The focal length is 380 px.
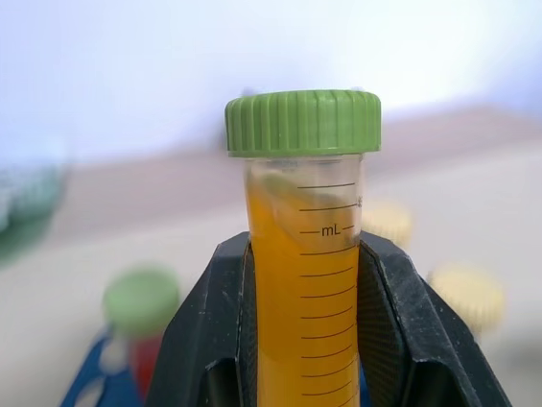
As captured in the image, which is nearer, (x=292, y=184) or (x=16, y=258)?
(x=292, y=184)

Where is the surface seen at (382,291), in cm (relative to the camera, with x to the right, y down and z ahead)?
(2.0, 1.6, 6.9)

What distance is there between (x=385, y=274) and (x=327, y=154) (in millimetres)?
25

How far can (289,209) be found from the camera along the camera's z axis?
76mm

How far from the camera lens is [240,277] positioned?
7.3 centimetres

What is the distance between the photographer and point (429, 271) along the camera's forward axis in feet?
1.138

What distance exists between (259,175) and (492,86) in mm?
954

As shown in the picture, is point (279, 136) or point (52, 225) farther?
point (52, 225)

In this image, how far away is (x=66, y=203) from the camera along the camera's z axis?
0.504 m

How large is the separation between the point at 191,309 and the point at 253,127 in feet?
0.117

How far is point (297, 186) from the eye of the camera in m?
0.075

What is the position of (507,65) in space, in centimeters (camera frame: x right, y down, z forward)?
(52.3, -30.5, 83.8)

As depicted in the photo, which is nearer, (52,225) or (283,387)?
(283,387)

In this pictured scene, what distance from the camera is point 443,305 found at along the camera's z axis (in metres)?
0.065

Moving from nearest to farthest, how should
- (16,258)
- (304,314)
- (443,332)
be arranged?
(443,332) → (304,314) → (16,258)

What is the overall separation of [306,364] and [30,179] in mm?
543

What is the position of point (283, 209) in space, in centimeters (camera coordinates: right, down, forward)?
(0.3, 0.1, 7.7)

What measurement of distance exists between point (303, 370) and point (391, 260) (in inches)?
1.27

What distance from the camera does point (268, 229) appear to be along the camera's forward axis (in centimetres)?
8.0

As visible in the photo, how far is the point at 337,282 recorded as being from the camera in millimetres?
79

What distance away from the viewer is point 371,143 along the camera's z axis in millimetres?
76

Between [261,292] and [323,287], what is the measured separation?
1.4cm

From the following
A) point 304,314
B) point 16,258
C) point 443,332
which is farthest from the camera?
point 16,258
